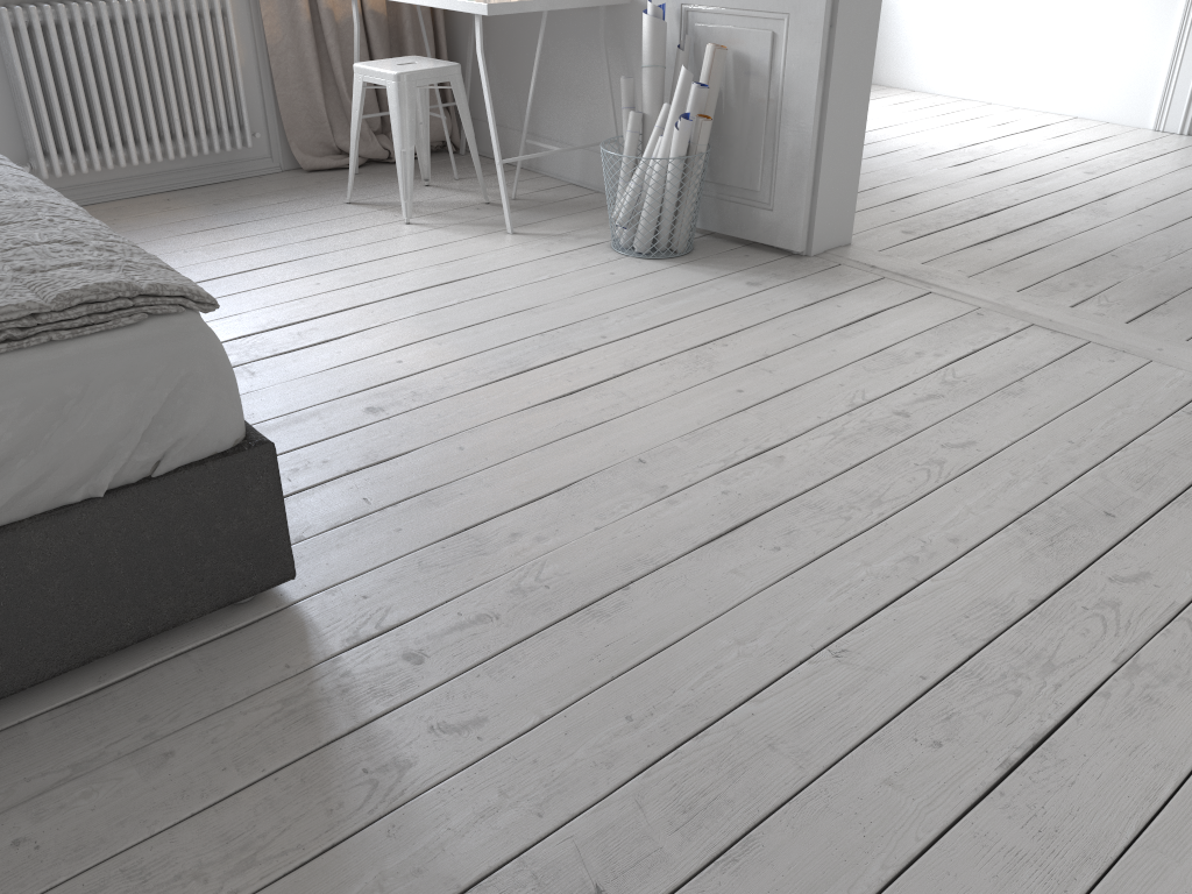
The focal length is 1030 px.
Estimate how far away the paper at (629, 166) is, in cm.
359.1
